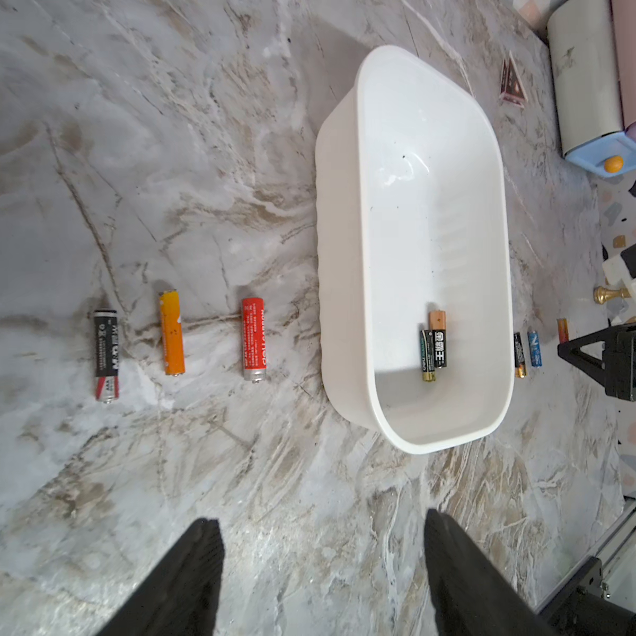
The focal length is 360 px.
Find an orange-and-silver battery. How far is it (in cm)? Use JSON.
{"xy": [169, 299], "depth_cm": 19.5}
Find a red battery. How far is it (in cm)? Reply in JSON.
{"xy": [254, 345], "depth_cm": 21.9}
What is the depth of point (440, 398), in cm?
32.5
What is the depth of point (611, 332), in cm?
36.8
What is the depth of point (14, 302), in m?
0.164
